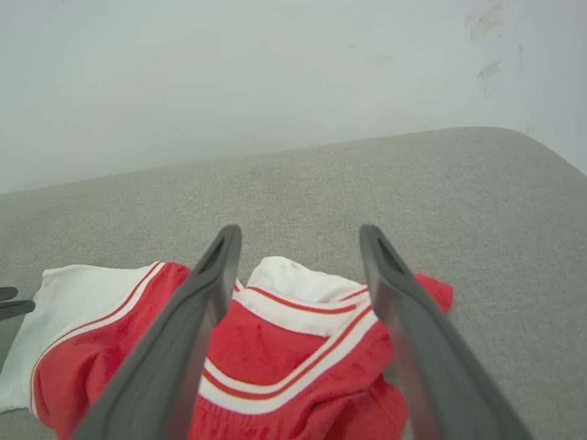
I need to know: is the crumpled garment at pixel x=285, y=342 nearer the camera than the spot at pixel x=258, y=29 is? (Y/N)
Y
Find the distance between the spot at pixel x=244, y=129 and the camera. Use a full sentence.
The range from the camera to the spot at pixel x=244, y=129 is 635 mm.
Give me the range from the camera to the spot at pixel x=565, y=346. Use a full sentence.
The estimated depth of the spot at pixel x=565, y=346 from the camera is 193 mm.
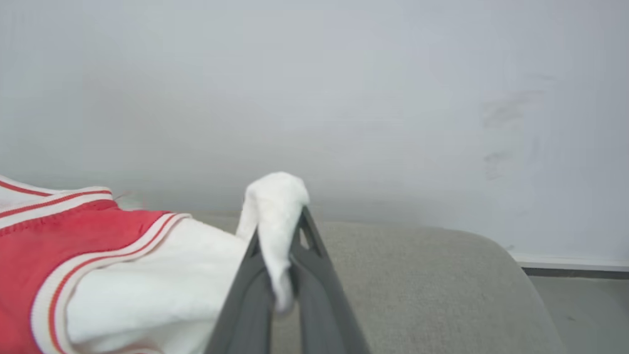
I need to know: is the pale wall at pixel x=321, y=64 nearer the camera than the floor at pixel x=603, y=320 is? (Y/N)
Y
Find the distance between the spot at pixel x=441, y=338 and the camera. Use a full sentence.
The range from the camera to the spot at pixel x=441, y=338 is 347 mm.
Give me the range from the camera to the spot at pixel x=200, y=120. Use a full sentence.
The estimated depth of the spot at pixel x=200, y=120 from the camera is 505 mm.
